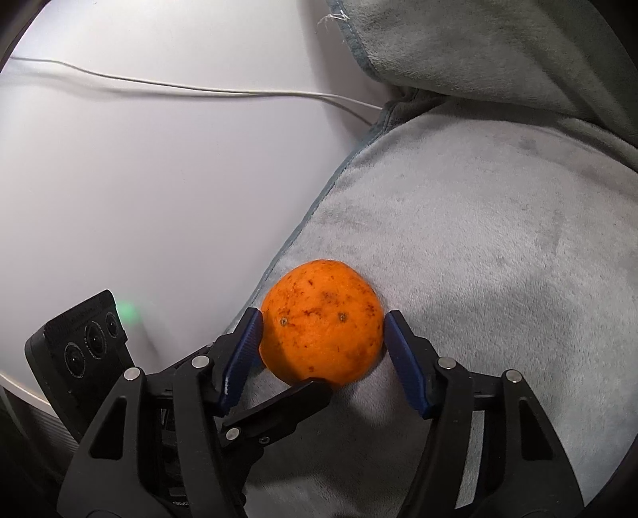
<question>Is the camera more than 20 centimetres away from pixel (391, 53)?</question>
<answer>no</answer>
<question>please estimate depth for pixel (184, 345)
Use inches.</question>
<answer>about 8.4 inches</answer>
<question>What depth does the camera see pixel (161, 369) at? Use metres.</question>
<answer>about 0.209 metres</answer>
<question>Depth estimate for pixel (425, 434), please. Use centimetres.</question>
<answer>about 8.7 centimetres</answer>
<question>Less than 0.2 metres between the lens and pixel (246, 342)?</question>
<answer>yes</answer>
